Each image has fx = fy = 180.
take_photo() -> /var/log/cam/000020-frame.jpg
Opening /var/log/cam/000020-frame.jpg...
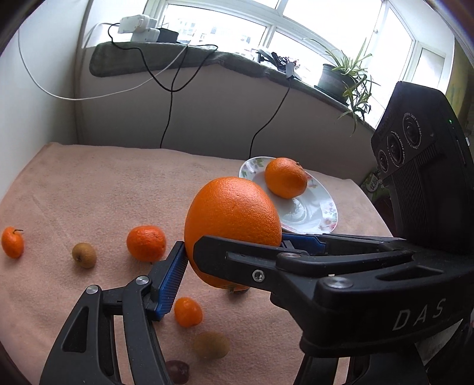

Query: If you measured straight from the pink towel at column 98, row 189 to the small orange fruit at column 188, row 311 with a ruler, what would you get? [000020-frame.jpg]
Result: ~19.5 cm
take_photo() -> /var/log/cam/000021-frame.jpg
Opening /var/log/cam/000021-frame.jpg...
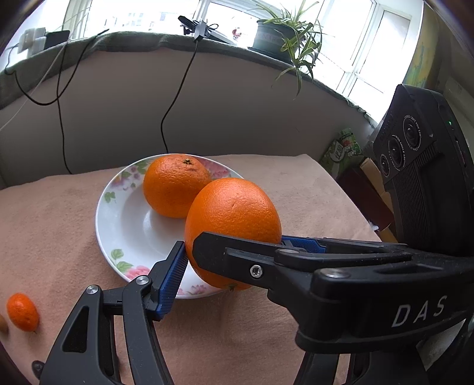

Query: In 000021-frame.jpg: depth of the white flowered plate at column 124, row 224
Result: ~15.7 cm
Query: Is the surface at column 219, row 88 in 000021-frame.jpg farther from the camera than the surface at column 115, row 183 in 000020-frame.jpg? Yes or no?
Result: yes
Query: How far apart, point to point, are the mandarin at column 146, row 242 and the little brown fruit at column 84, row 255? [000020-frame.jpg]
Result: ~6.9 cm
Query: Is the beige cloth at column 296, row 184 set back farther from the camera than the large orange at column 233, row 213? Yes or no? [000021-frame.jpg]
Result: yes
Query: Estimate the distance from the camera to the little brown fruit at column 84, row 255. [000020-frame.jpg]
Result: ~12.3 cm
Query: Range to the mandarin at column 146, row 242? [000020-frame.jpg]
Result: ~14.7 cm
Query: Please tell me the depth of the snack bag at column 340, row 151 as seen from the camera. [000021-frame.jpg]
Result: ~67.1 cm
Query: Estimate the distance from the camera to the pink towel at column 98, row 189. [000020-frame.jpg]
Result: ~19.8 cm
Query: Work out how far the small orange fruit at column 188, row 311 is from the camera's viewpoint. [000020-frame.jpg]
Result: ~12.4 cm
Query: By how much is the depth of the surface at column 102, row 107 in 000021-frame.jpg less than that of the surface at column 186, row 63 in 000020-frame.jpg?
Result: 5.9 cm
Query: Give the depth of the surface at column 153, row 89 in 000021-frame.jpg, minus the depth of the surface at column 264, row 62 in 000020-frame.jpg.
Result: -36.4 cm
